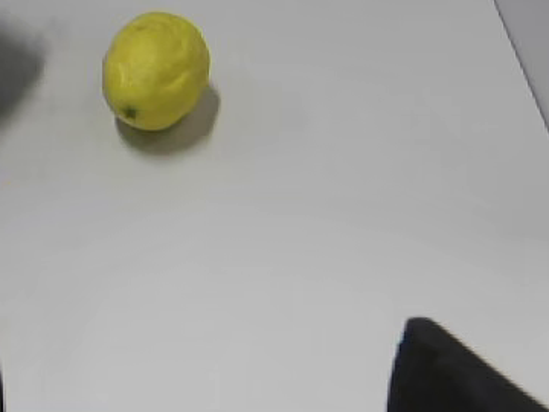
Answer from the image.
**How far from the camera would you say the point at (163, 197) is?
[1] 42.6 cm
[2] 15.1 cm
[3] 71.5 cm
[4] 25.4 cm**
1

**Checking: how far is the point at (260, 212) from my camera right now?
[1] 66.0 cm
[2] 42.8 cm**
2

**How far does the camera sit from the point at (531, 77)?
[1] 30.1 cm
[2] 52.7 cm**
2

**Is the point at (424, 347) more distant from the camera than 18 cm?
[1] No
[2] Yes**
1

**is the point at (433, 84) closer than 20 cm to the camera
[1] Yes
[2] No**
2

